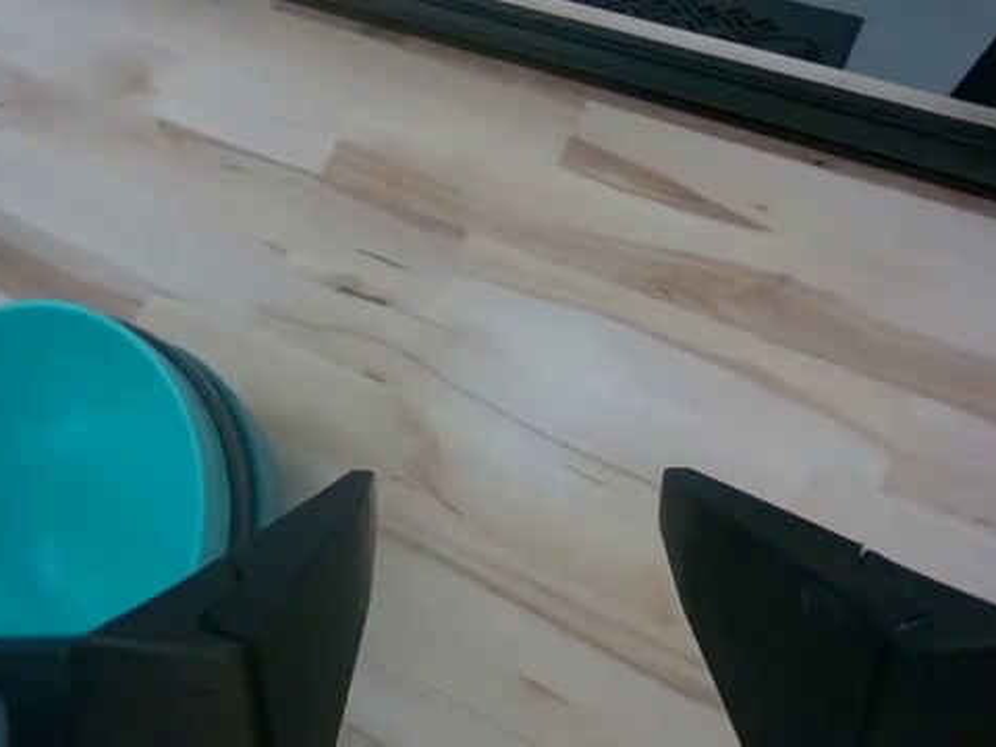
Input: Report fingertip-to-black frame rail range. A rough figure will do. Spell it out.
Output: Thirty centimetres
Input: What's the sideways correction so the jaws line up with the teal-green bowl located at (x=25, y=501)? A rough figure will do. Spell it out.
Output: Left by eighteen centimetres
Input: how far is the teal-green bowl in front of gripper along the direction its pointing
A rough figure will do. Spell it out.
Output: Thirteen centimetres
